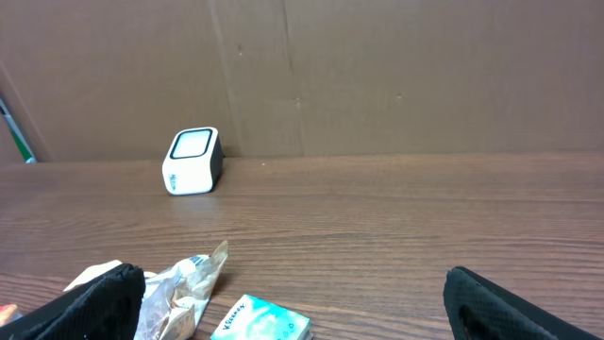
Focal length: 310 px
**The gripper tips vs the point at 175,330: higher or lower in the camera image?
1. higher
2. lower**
1.

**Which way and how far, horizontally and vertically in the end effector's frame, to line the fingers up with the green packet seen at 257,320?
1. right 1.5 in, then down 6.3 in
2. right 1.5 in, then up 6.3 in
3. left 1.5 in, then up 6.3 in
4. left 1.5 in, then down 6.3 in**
4.

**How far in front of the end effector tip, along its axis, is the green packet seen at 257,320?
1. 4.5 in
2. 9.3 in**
1.

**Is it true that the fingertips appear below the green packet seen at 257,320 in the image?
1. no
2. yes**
1.

